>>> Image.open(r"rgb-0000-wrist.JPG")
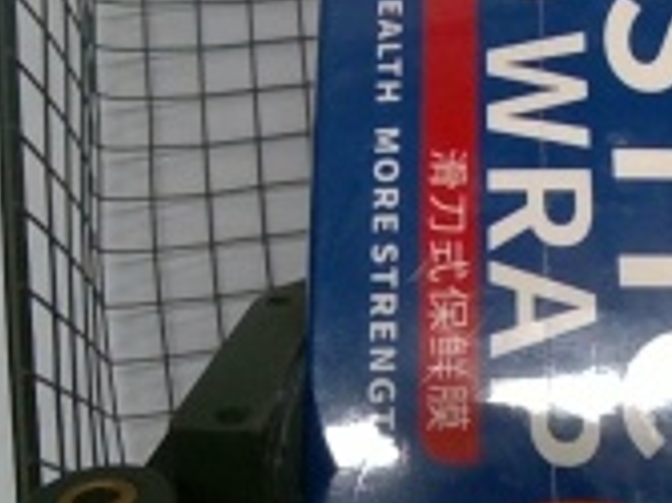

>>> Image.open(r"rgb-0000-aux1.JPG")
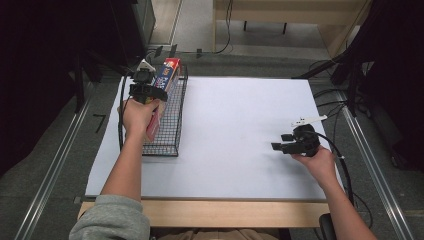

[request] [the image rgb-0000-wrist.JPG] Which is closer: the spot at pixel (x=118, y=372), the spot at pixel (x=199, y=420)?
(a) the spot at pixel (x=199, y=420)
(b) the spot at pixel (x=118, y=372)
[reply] a
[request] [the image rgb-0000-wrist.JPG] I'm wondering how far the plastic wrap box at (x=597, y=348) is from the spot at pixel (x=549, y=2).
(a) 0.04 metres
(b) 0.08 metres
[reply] a
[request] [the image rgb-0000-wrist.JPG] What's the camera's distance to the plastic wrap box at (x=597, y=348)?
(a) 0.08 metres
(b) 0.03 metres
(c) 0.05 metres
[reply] a
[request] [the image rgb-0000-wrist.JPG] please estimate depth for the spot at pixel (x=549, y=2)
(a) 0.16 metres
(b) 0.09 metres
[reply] b
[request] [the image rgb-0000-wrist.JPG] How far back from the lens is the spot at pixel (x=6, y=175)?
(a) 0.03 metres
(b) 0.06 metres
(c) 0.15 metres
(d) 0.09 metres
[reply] c
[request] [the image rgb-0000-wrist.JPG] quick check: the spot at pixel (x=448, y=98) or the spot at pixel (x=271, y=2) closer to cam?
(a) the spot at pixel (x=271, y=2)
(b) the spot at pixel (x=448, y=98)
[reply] b
